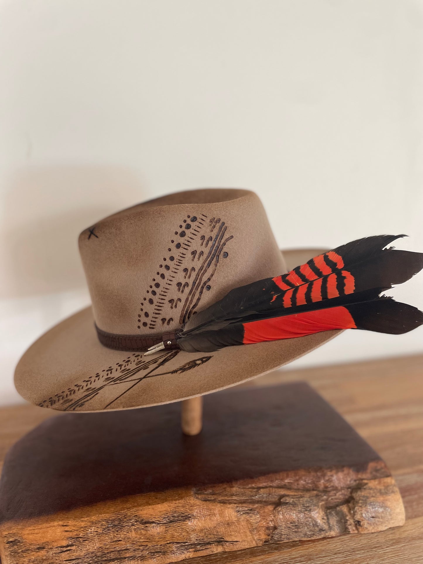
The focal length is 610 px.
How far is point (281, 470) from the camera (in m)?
0.650
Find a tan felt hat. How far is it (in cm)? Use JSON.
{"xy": [159, 301], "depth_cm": 60.1}
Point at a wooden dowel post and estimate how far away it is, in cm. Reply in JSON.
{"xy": [192, 416], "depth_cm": 71.8}
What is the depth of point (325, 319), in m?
0.565
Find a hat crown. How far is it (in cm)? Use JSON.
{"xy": [175, 258], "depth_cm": 59.3}
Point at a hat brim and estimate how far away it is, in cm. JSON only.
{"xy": [138, 375], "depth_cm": 58.3}
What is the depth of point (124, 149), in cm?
85.6
